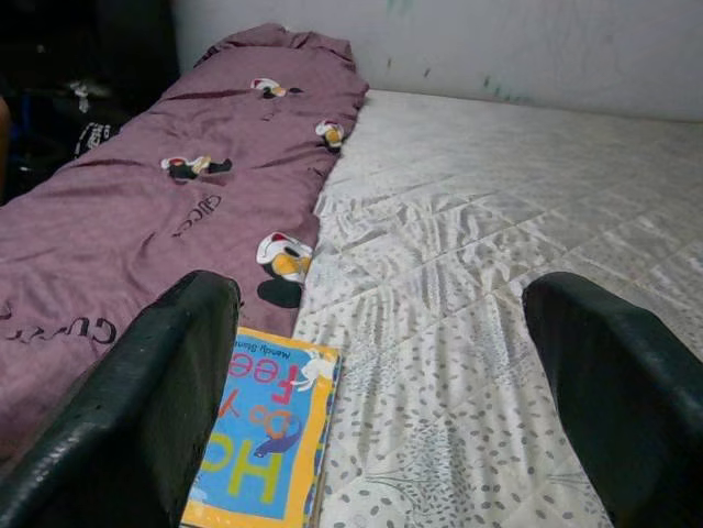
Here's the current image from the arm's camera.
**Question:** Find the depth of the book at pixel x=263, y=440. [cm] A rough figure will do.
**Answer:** 38

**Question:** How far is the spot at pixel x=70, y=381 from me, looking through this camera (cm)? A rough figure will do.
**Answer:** 37

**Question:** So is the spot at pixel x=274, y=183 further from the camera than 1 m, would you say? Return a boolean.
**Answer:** false

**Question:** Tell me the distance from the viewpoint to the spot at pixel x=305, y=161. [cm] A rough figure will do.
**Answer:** 86

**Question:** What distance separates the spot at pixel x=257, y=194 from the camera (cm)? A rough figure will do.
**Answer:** 72

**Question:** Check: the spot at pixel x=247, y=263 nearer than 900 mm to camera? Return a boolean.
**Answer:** true

